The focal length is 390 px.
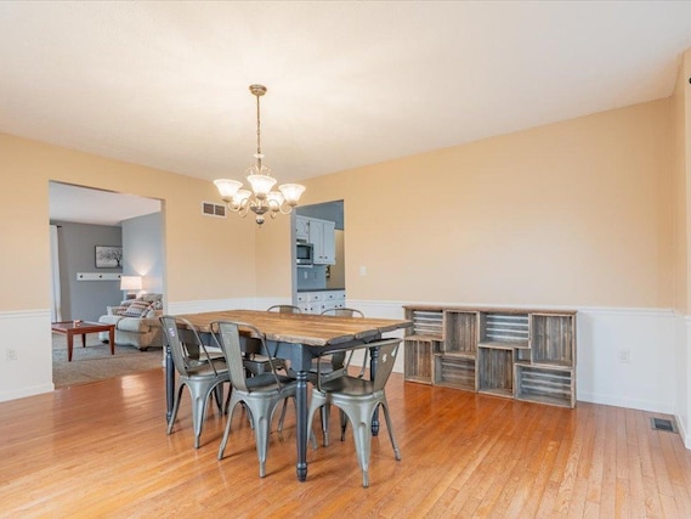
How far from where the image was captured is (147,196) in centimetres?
490

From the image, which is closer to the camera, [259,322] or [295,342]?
[295,342]

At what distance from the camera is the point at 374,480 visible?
2.16 meters

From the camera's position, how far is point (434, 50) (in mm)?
2440

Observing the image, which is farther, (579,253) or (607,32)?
(579,253)

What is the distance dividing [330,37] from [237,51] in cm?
59

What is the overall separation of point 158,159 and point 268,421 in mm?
3544

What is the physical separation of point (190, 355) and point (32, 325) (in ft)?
6.18

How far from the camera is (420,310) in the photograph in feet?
14.3

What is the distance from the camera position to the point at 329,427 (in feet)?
9.56

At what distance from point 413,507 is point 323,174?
4.23m

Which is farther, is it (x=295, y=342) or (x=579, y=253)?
(x=579, y=253)

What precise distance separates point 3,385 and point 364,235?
4.00 m

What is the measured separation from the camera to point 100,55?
2421 millimetres

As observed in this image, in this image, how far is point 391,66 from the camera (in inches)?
103

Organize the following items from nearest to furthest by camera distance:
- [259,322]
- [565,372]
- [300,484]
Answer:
[300,484]
[259,322]
[565,372]

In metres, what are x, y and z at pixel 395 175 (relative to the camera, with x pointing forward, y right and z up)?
(4.74, 0.60, 1.01)

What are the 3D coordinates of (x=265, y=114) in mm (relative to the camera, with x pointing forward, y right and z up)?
(3382, -688, 1243)

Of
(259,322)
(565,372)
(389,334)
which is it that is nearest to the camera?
(259,322)

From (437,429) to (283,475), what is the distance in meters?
1.21

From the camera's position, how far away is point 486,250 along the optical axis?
4.06 meters

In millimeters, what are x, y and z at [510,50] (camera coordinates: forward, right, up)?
(2458, 1029, 1301)

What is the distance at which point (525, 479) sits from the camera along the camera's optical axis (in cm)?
217
